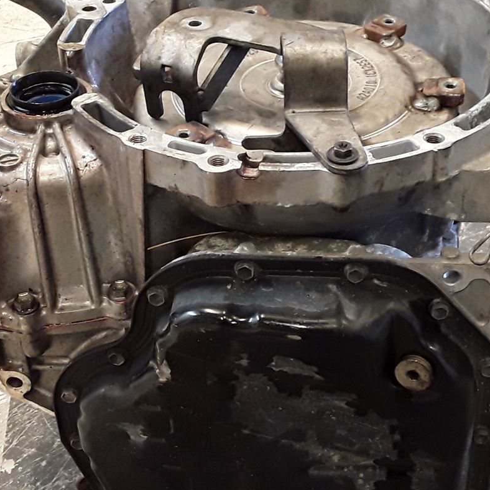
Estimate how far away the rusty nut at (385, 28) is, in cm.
91.0
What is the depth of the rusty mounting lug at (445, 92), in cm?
82.0
